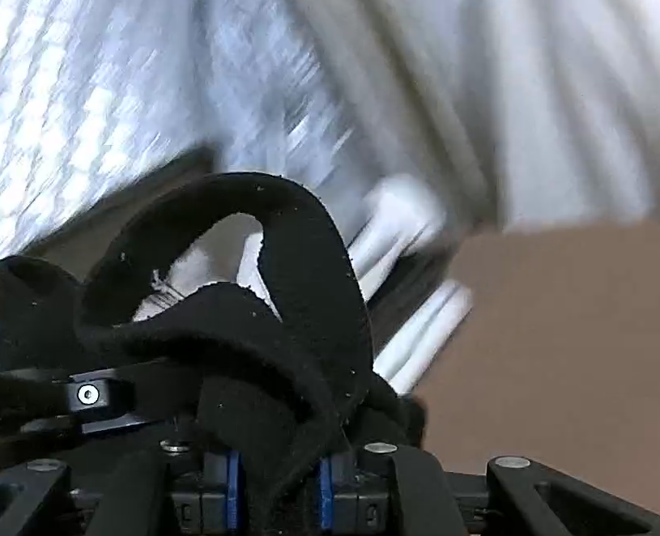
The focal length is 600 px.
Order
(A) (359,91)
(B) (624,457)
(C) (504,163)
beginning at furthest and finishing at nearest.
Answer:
(A) (359,91) > (C) (504,163) > (B) (624,457)

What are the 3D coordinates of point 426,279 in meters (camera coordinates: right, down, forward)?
(0.111, 0.013, 0.690)

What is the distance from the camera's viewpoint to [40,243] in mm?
946

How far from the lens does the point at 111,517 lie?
0.236 ft

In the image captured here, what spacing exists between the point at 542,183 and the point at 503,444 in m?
0.66

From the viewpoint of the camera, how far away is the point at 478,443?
53.5 cm

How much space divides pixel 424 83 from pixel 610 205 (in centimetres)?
62.6

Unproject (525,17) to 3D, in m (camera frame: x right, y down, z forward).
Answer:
(0.343, -0.430, 0.944)

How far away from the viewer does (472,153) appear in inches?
56.21

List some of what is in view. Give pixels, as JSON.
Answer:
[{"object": "black garment", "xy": [283, 341]}]

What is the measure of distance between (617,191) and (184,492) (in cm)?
98.1

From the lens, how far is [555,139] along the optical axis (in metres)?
1.00

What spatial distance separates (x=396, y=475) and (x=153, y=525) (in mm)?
39

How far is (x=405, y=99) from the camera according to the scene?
140.8 centimetres

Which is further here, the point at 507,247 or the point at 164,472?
the point at 507,247

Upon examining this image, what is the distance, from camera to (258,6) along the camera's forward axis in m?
1.27

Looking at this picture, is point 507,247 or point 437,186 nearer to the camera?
point 507,247

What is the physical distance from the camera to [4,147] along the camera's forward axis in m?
0.96
